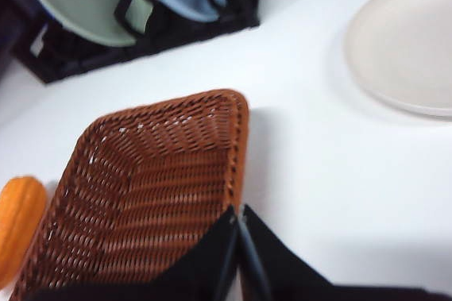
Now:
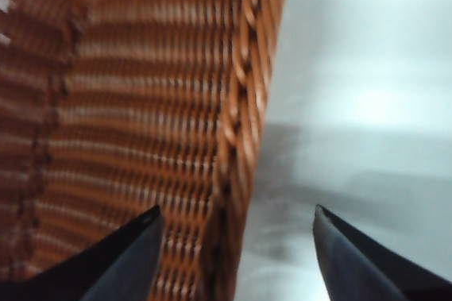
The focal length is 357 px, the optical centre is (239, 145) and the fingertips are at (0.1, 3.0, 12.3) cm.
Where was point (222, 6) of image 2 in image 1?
[218, 154]
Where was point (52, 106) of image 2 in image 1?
[111, 219]
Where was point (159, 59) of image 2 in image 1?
[182, 183]
